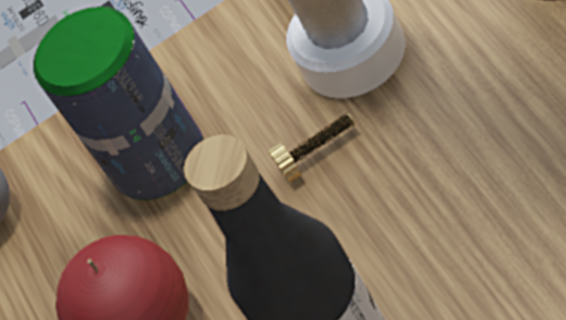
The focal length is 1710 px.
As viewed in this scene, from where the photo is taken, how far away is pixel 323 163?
41.28 inches

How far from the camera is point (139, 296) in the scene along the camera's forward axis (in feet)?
3.15

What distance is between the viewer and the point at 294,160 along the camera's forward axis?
3.414 ft

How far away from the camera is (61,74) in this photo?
0.99 metres

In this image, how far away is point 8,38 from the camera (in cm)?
261.7

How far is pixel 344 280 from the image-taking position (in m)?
0.84

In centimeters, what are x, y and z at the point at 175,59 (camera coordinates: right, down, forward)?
(-7.2, -6.8, 114.1)

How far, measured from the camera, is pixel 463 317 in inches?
37.59

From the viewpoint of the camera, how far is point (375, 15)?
1.05 meters

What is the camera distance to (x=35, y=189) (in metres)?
1.12
